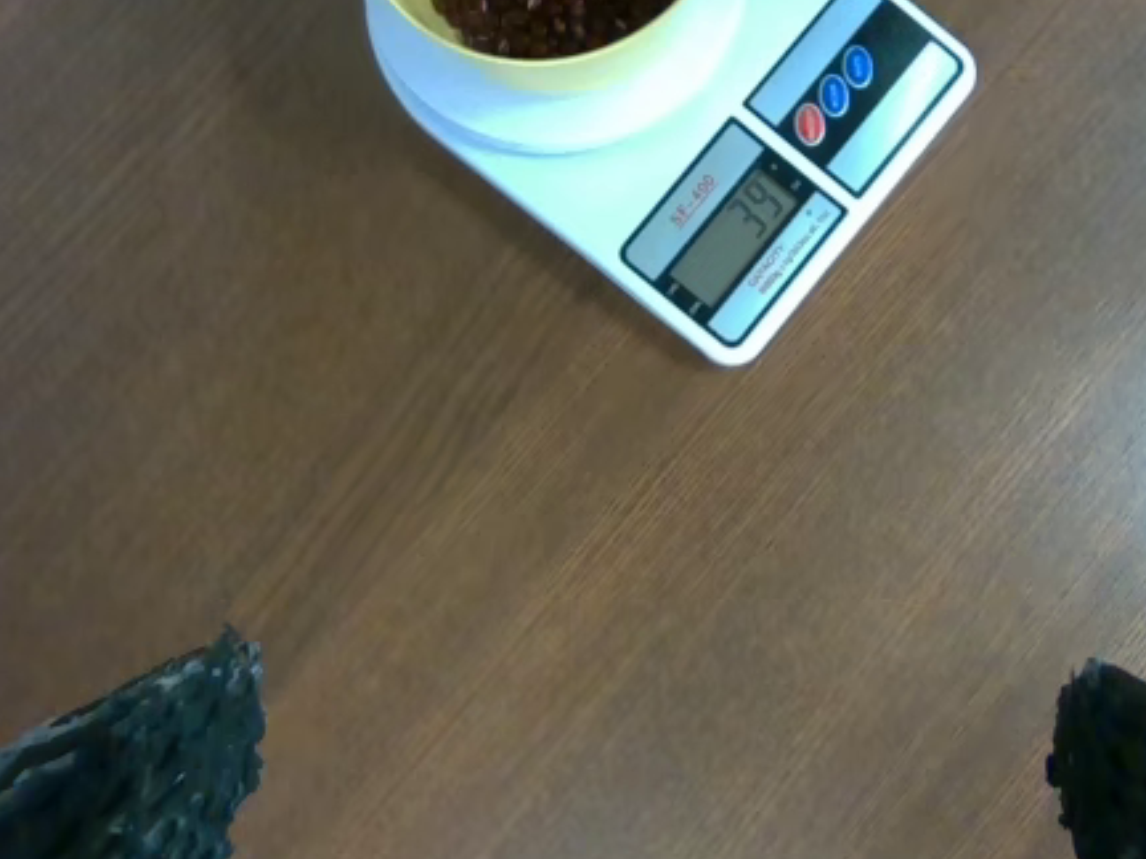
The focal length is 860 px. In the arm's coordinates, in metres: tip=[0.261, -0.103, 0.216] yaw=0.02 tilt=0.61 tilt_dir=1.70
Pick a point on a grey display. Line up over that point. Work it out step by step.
Grey display: at (738, 213)
Spot straight below the gripper: (715, 582)
Error right in the image ~ 0.010 m
Error up in the image ~ 0.135 m
Image right, in the arm's axes = (cos(yaw), sin(yaw)) = (cos(0.02), sin(0.02)) = (1.000, 0.020)
Image up, in the arm's axes = (-sin(yaw), cos(yaw)) = (-0.020, 1.000)
Move = error right * image right + error up * image up = 0.010 * (1.000, 0.020) + 0.135 * (-0.020, 1.000) = (0.007, 0.135) m
Goal = tip + move = (0.261, -0.103) + (0.007, 0.135) = (0.268, 0.032) m
Distance to move = sqrt(0.007**2 + 0.135**2) = 0.135 m
Lined up to begin with (within 0.02 m)? 0.135 >= 0.02, so no
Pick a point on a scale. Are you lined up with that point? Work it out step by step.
Scale: at (699, 160)
Spot straight below the gripper: (715, 582)
Error right in the image ~ -0.005 m
Error up in the image ~ 0.154 m
Image right, in the arm's axes = (cos(yaw), sin(yaw)) = (cos(0.02), sin(0.02)) = (1.000, 0.020)
Image up, in the arm's axes = (-sin(yaw), cos(yaw)) = (-0.020, 1.000)
Move = error right * image right + error up * image up = -0.005 * (1.000, 0.020) + 0.154 * (-0.020, 1.000) = (-0.008, 0.154) m
Goal = tip + move = (0.261, -0.103) + (-0.008, 0.154) = (0.253, 0.051) m
Distance to move = sqrt((-0.008)**2 + 0.154**2) = 0.154 m
Lined up (within 0.02 m)? 0.154 >= 0.02, so no
